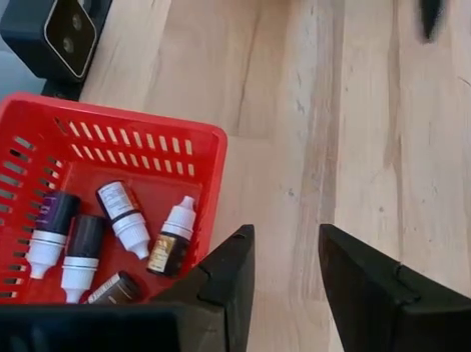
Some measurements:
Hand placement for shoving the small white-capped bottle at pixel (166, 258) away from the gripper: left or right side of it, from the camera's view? right
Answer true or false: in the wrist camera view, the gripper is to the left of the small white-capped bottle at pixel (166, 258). false
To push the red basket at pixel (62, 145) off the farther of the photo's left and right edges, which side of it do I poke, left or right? left
